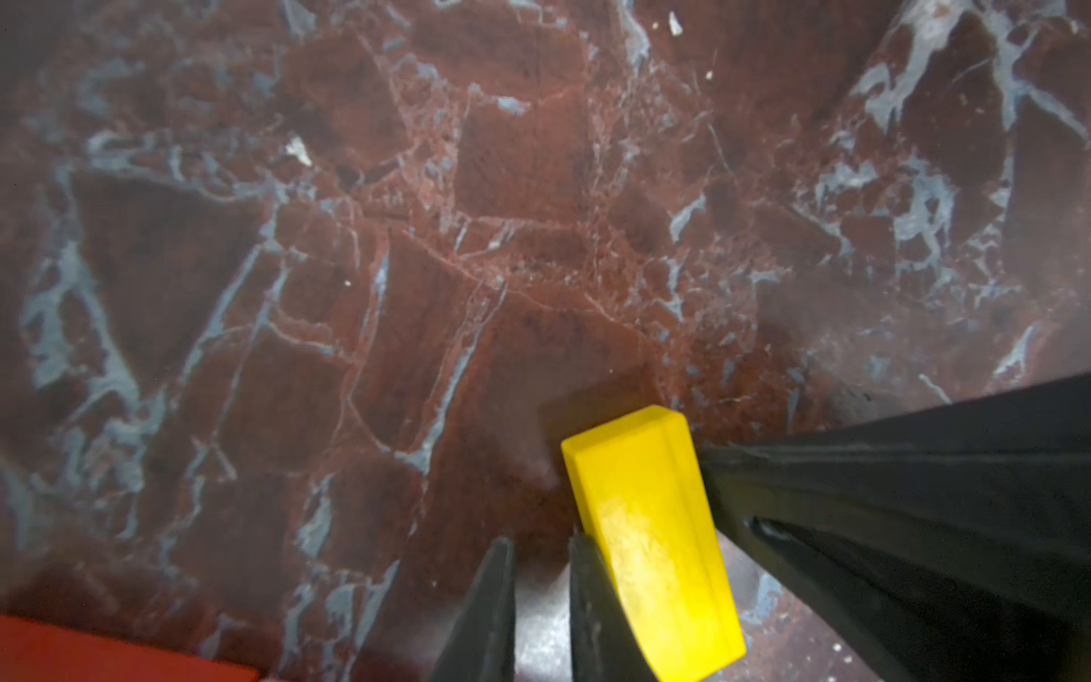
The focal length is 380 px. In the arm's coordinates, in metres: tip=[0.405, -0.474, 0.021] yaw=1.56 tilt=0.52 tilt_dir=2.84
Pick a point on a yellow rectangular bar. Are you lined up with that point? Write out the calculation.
Yellow rectangular bar: at (631, 462)
Going straight down, the gripper lands at: (539, 545)
Gap right in the image ≈ 0.020 m
Gap up in the image ≈ 0.023 m
Image right, in the arm's axes = (cos(yaw), sin(yaw)) = (cos(1.56), sin(1.56)) = (0.011, 1.000)
Image up, in the arm's axes = (-sin(yaw), cos(yaw)) = (-1.000, 0.011)
Move = gap right · image right + gap up · image up = 0.020 · (0.011, 1.000) + 0.023 · (-1.000, 0.011) = (-0.023, 0.020) m
Target = tip + move = (0.405, -0.474) + (-0.023, 0.020) = (0.382, -0.454) m
Distance to move = √((-0.023)² + 0.020²) = 0.030 m
Lined up (within 0.02 m)? 0.030 ≥ 0.02, so no
